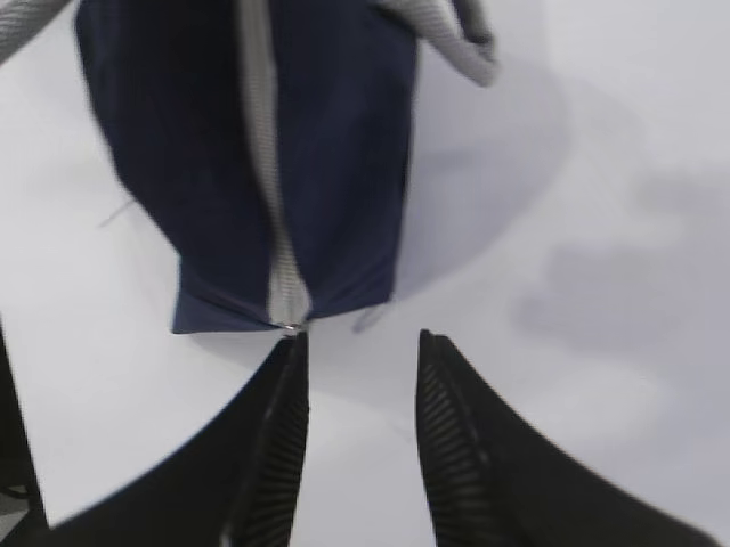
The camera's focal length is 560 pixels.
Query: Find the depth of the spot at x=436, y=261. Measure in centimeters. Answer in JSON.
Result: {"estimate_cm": 37.2}
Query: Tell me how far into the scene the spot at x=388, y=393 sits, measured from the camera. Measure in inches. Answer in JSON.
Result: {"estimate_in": 13.5}
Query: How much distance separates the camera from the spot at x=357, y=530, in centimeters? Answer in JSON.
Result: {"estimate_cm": 32.0}
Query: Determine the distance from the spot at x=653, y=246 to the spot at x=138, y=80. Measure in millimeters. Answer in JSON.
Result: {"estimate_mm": 356}
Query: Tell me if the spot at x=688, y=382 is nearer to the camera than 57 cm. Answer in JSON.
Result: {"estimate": true}
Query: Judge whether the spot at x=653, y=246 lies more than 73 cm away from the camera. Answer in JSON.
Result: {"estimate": false}
